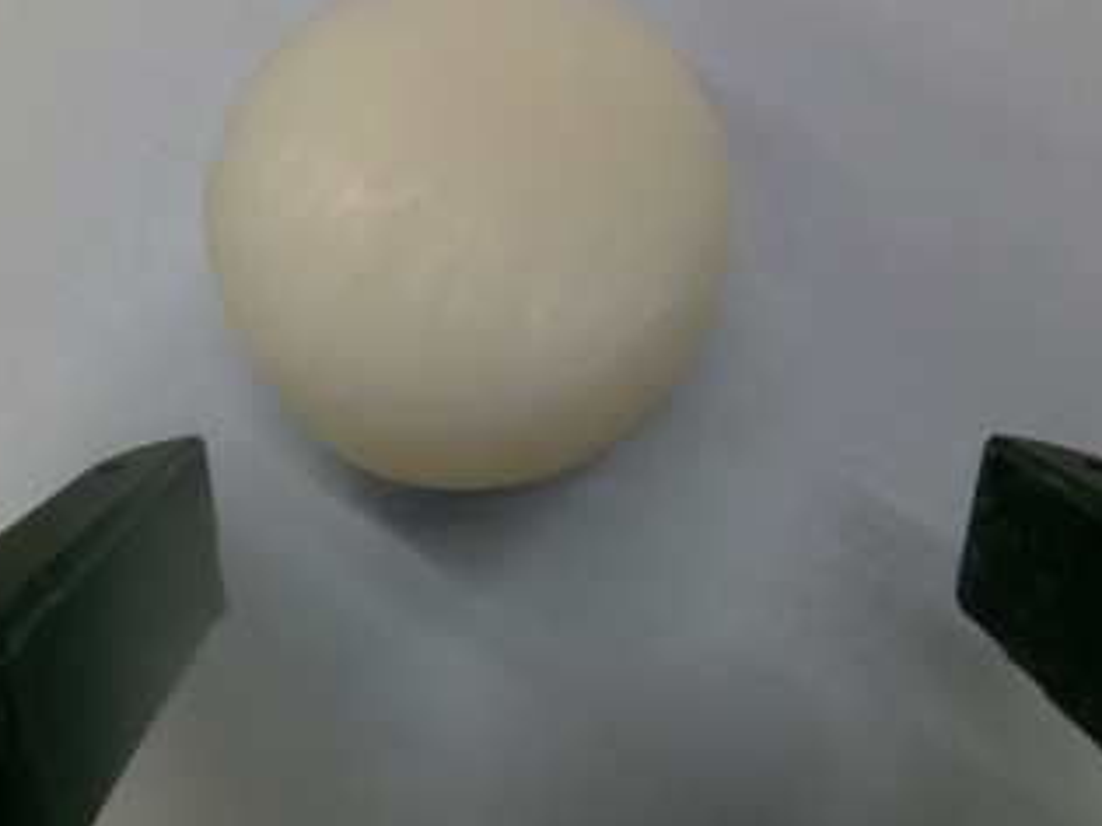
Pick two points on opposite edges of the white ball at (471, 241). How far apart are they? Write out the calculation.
True span: about 6.2 cm
Edges: (208, 241), (729, 241)
Span in pixels = 729 - 208 = 521 px
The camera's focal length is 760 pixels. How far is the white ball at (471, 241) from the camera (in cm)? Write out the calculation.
Depth = focal length * true span / span in pixels = 760 * 6.2 / 521 = 9.0 cm
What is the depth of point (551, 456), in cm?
9.0
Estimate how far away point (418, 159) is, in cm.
8.9
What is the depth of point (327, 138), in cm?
9.0
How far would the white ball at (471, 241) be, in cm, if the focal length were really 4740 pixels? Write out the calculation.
Depth = focal length * true span / span in pixels = 4740 * 6.2 / 521 = 56.4 cm
